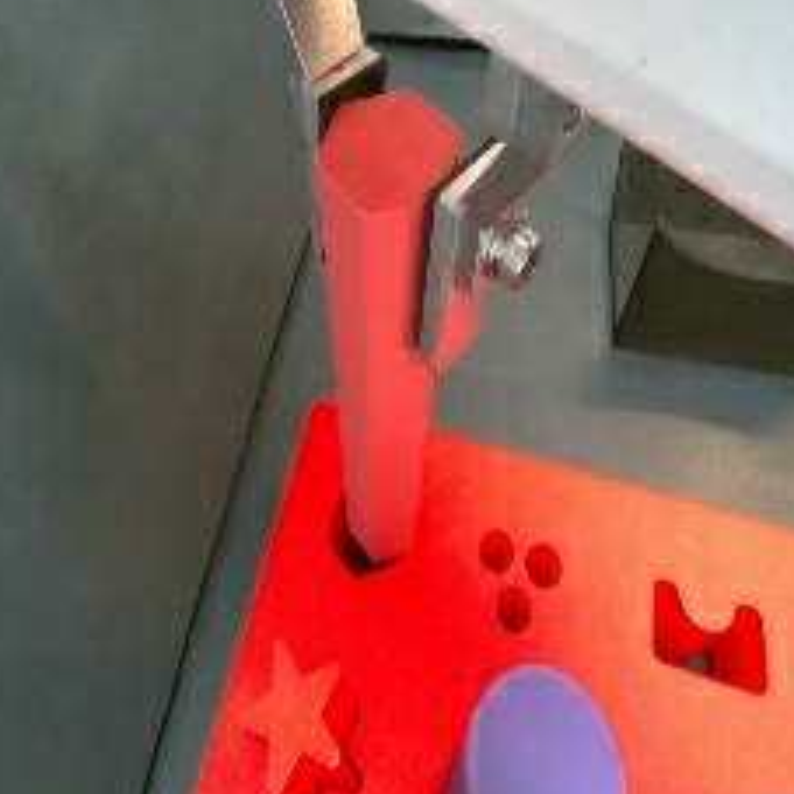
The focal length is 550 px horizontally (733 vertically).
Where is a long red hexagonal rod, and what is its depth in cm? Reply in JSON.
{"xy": [383, 159], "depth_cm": 11.8}
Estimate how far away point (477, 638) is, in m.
0.224
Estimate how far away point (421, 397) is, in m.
0.161
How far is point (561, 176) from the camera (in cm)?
40.3
